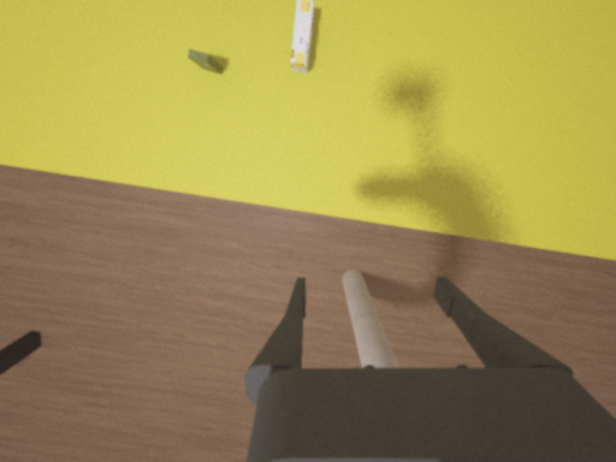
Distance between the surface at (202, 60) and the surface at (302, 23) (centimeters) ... 13.2
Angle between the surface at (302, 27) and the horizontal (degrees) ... 0
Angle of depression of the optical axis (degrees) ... 74
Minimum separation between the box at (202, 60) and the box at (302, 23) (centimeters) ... 10.1
